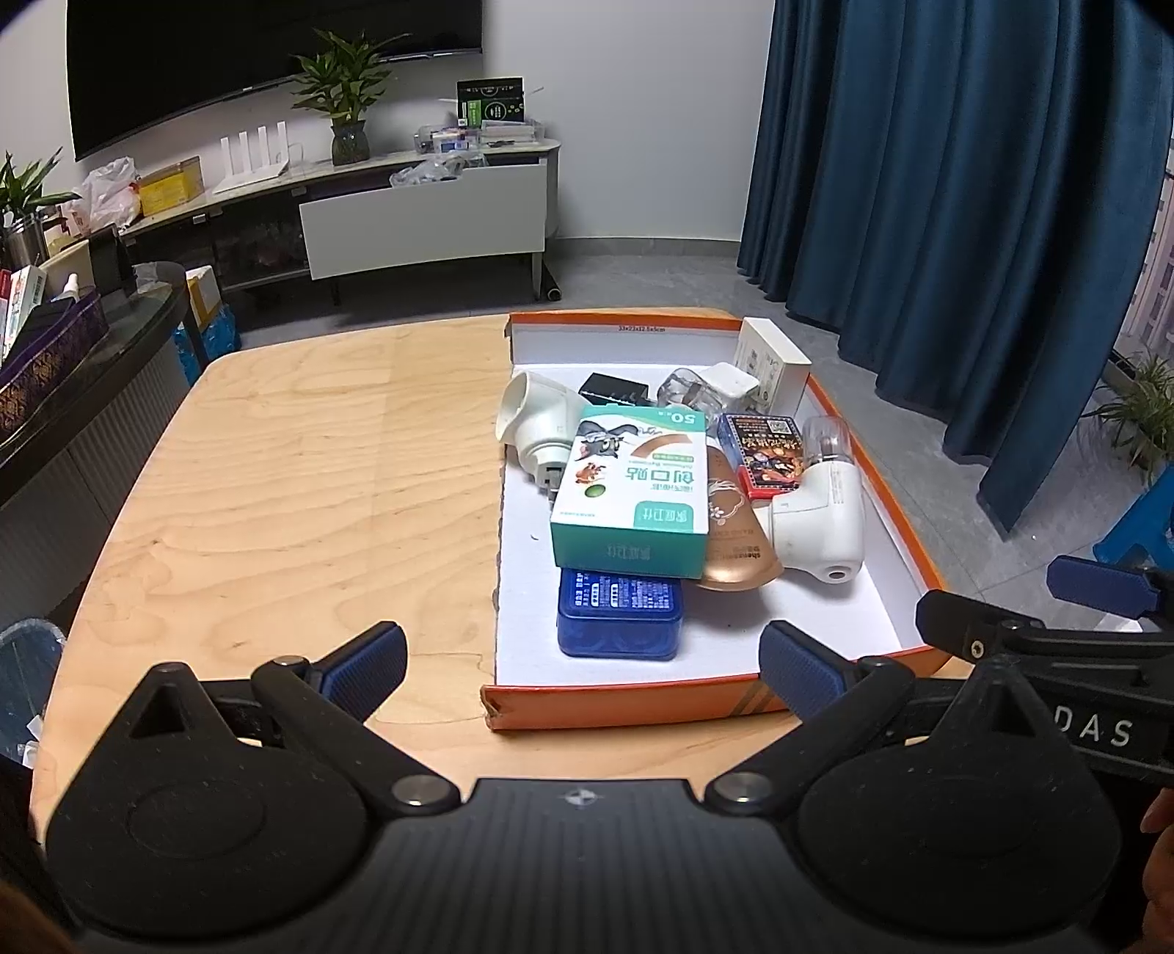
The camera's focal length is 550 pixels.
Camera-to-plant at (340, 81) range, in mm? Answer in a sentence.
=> The plant at (340, 81) is at a depth of 977 mm.
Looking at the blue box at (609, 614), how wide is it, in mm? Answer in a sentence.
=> In reality, the blue box at (609, 614) is 61 mm wide.
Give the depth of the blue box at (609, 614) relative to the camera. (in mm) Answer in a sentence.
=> The distance from the camera to the blue box at (609, 614) is 263 mm.
